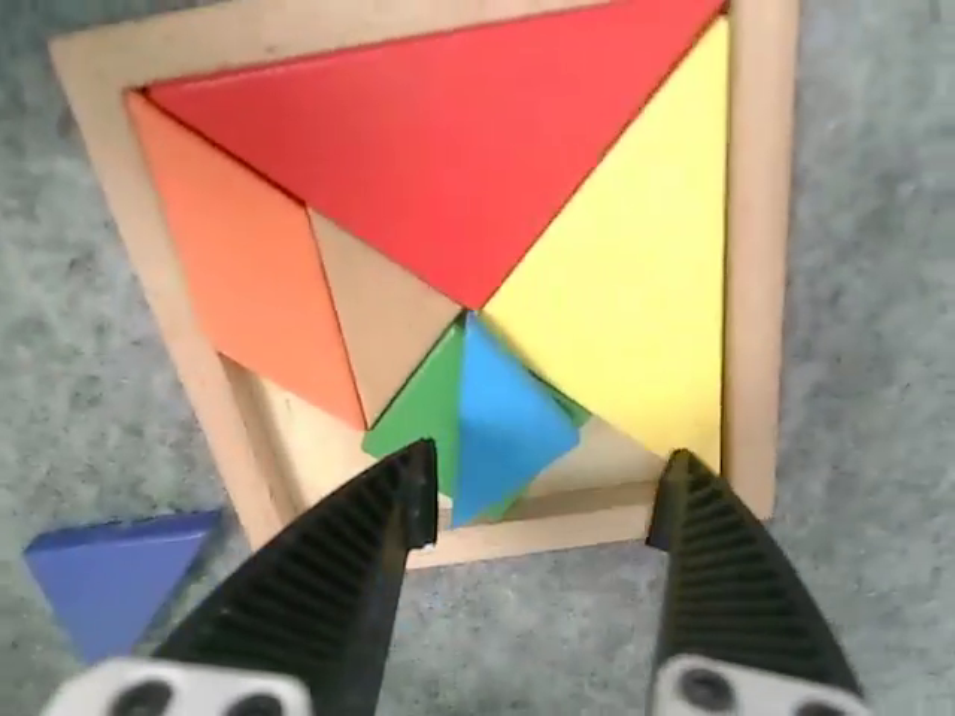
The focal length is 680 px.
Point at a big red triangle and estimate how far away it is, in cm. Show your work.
Position in the image: (442, 148)
Opposite edges: (434, 36), (482, 304)
Size in the image = sqrt((482 - 434)^2 + (304 - 36)^2) = 272 px
Actual size: about 5.0 cm
Depth = focal length * actual size / size in the image = 680 * 5.0 / 272 = 12.5 cm
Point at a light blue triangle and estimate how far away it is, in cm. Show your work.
Position in the image: (515, 428)
Opposite edges: (460, 419), (574, 426)
Size in the image = sqrt((574 - 460)^2 + (426 - 419)^2) = 114 px
Actual size: about 2.5 cm
Depth = focal length * actual size / size in the image = 680 * 2.5 / 114 = 14.9 cm
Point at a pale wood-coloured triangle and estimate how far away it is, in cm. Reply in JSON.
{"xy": [393, 316], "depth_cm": 13.9}
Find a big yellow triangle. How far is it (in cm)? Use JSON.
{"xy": [612, 306], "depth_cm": 14.0}
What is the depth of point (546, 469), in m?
0.160
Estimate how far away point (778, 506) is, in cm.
17.2
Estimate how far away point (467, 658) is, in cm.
19.3
